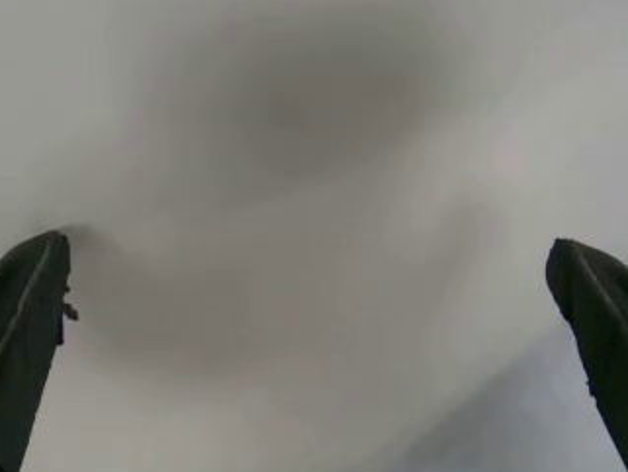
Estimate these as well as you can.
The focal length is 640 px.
### What's the distance to pixel (540, 396) from the camera position? Round it. Say it as you would aloud.
Sixty-six centimetres.

### Need depth of pixel (533, 439) from the camera. Round it. Say it as you would aloud.
Sixty-five centimetres.

### Say the depth of pixel (531, 390). Round it. Say it as you would aloud.
Sixty-six centimetres.

